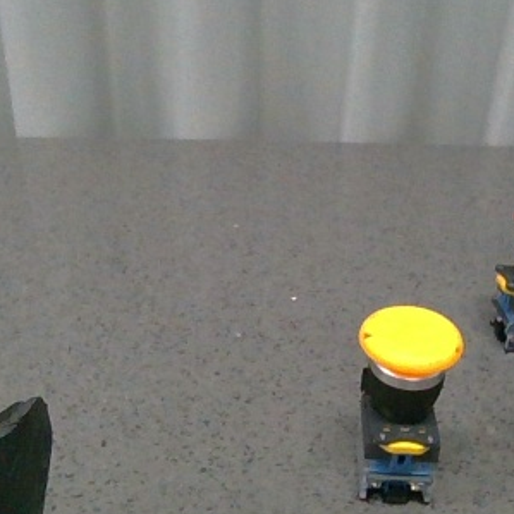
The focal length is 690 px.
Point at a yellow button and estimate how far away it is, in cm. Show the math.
Location: (409, 341)
Edges: (360, 342), (463, 342)
Span in the image = 463 - 360 = 103 px
Actual span ≈ 3.8 cm
Depth = focal length × actual span / span in the image = 690 × 3.8 / 103 = 25.5 cm
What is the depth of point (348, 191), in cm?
57.1
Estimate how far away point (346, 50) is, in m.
0.635
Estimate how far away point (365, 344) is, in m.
0.257
